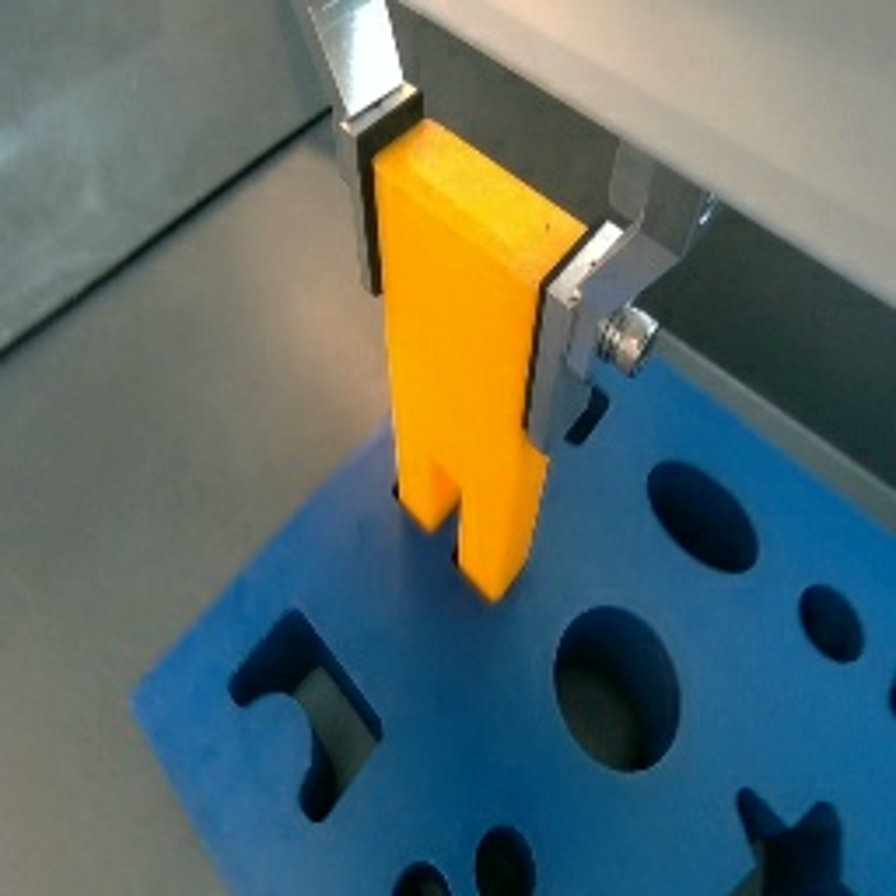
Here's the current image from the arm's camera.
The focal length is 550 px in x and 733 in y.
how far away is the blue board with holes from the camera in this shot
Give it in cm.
18.3 cm
